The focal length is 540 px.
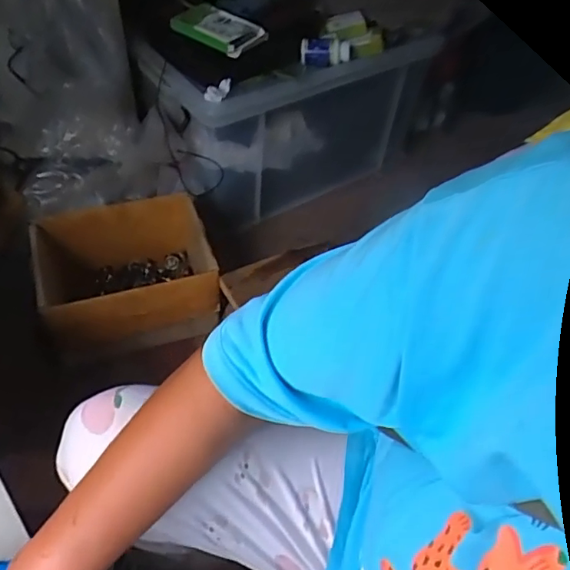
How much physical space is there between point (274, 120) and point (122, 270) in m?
0.470

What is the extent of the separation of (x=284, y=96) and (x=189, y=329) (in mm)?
501

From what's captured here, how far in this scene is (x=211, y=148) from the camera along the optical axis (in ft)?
3.802

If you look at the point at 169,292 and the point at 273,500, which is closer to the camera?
the point at 273,500

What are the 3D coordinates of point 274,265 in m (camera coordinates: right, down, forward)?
(-0.018, -0.034, 0.943)

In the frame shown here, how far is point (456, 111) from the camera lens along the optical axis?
4.898 feet

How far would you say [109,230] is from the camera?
113.2 cm

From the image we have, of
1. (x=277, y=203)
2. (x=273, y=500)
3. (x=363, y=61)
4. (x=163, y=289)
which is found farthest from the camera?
(x=277, y=203)

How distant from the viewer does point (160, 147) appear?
1.177 meters

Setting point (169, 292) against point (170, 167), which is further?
point (170, 167)

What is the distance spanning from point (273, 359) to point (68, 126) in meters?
0.981

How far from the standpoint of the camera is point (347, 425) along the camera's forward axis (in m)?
0.406

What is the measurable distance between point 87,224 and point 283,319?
2.742ft

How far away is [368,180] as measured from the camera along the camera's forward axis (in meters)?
1.493

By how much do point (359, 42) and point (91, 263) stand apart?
72.6 centimetres

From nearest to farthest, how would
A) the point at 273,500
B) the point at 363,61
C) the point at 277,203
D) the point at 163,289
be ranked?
1. the point at 273,500
2. the point at 163,289
3. the point at 363,61
4. the point at 277,203

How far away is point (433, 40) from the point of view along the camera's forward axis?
118.7cm

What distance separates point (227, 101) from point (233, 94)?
0.085 ft

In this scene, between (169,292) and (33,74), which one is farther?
(33,74)

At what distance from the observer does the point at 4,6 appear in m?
1.103

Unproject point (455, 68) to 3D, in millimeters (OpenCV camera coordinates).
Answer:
(419, -532, 1334)

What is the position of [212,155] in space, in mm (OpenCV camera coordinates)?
(-155, -276, 1155)

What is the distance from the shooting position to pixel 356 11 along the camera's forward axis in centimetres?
112.4
